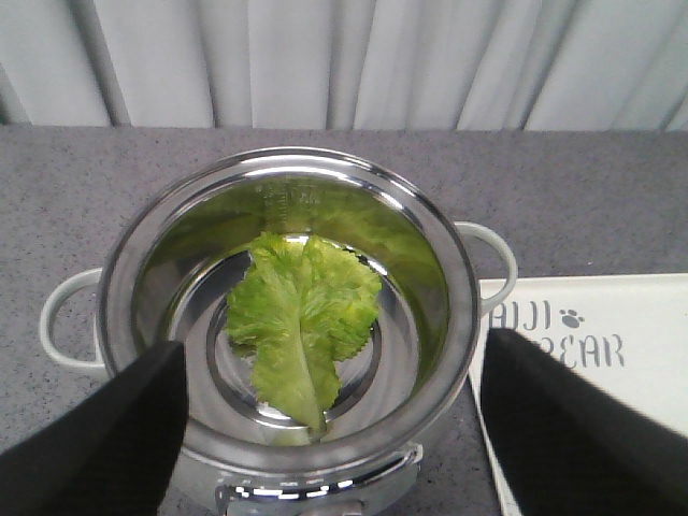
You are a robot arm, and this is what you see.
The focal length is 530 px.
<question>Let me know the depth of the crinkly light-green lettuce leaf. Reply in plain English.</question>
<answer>The camera is 38.6 cm from the crinkly light-green lettuce leaf.</answer>
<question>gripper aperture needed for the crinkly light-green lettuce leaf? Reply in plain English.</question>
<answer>10.6 cm or so.</answer>
